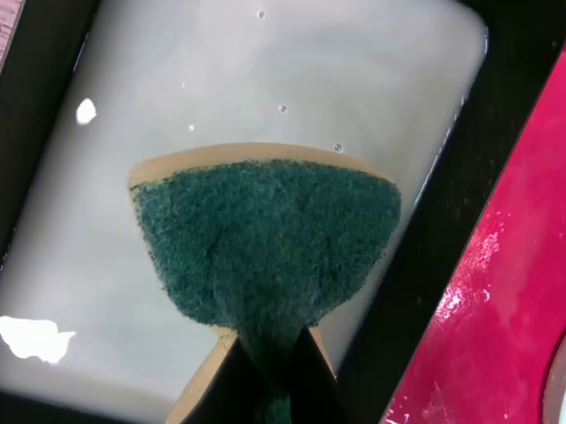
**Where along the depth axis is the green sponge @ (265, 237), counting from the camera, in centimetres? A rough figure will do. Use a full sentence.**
The depth of the green sponge @ (265, 237) is 9 centimetres.

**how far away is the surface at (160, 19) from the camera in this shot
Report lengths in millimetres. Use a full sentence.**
The z-distance from the camera to the surface at (160, 19) is 165 millimetres.

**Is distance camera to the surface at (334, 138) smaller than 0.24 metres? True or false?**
true

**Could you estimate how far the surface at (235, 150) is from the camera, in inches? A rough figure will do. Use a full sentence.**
In camera coordinates, the surface at (235, 150) has a depth of 7 inches.

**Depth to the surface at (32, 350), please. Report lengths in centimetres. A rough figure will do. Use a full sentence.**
The z-distance from the camera to the surface at (32, 350) is 18 centimetres.

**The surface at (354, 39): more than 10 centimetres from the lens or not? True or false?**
true

